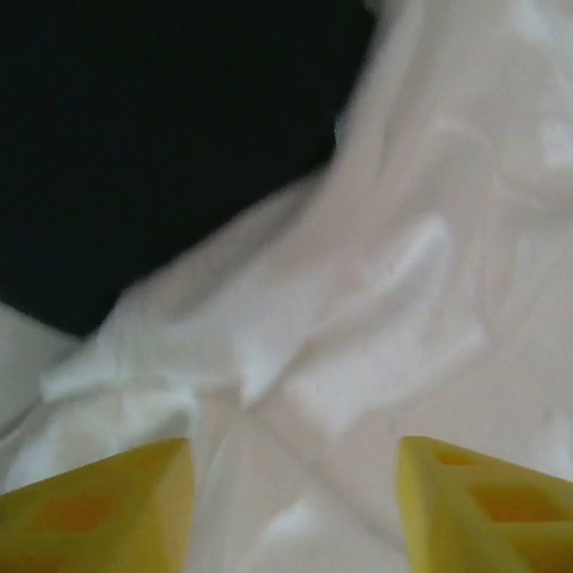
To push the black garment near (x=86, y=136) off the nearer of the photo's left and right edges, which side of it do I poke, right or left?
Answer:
right
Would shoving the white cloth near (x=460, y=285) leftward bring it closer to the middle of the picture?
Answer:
yes
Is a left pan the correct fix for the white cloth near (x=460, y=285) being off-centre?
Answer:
no
